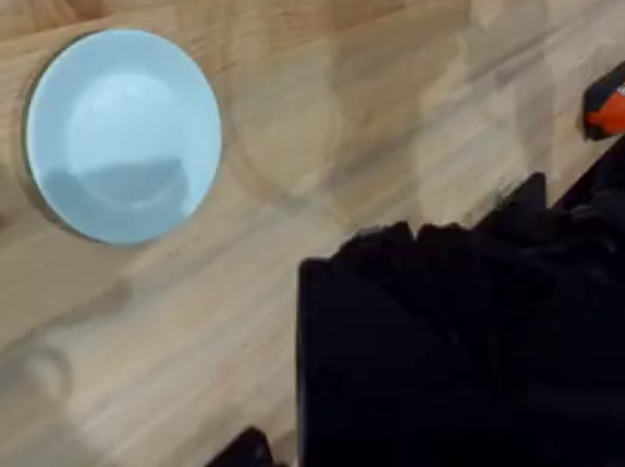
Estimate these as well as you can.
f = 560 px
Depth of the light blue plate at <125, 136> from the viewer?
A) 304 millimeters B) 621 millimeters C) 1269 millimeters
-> A
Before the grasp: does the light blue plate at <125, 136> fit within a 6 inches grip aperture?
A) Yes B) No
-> A
